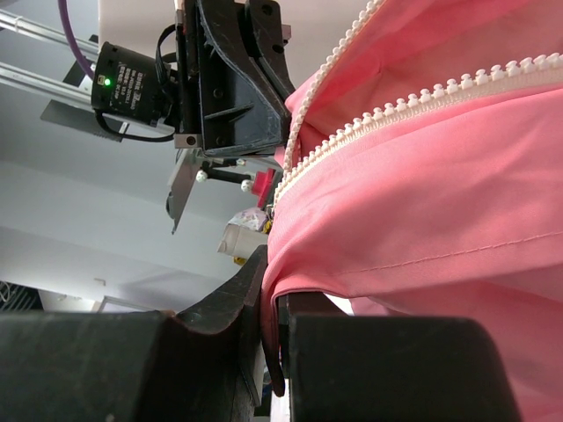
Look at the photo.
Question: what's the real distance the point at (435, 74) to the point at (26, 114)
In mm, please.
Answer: 2954 millimeters

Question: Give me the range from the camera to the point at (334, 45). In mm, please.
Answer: 664 millimeters

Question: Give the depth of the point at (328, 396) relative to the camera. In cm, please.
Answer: 3 centimeters

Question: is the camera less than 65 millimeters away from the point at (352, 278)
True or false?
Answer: False

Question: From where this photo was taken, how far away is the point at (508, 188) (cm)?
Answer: 10 centimeters

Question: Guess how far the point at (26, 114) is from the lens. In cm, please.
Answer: 236 centimeters

